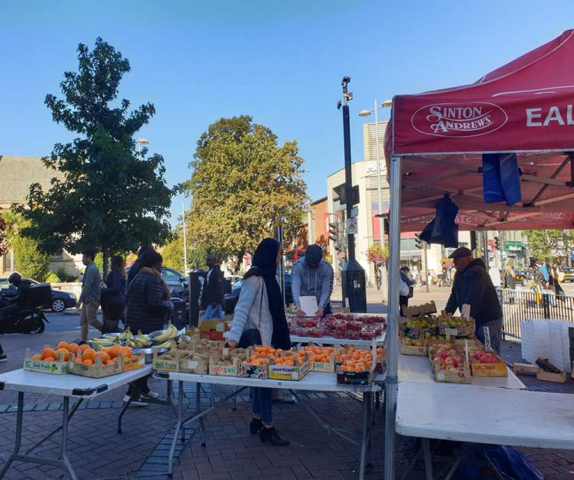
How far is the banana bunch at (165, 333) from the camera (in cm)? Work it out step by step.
Edges: (151, 342), (177, 328)
Actual size ≈ 30.8 cm
Apparent size = √((177 - 151)² + (342 - 328)²) = 30 px
Focal length ≈ 490 px
Depth = focal length · actual size / apparent size = 490 · 30.8 / 30 = 503.1 cm
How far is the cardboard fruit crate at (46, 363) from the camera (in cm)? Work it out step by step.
Edges: (24, 357), (68, 363)
Actual size ≈ 35.3 cm
Apparent size = √((68 - 24)² + (363 - 357)²) = 44 px
Depth = focal length · actual size / apparent size = 490 · 35.3 / 44 = 393.1 cm
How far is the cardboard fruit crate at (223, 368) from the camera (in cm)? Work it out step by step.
Edges: (208, 367), (238, 367)
Actual size ≈ 23.5 cm
Apparent size = 238 - 208 = 30 px
Depth = focal length · actual size / apparent size = 490 · 23.5 / 30 = 383.8 cm
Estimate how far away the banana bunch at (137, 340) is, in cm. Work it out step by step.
Edges: (125, 339), (150, 342)
Actual size ≈ 24.0 cm
Apparent size = √((150 - 125)² + (342 - 339)²) = 25 px
Depth = focal length · actual size / apparent size = 490 · 24.0 / 25 = 470.4 cm
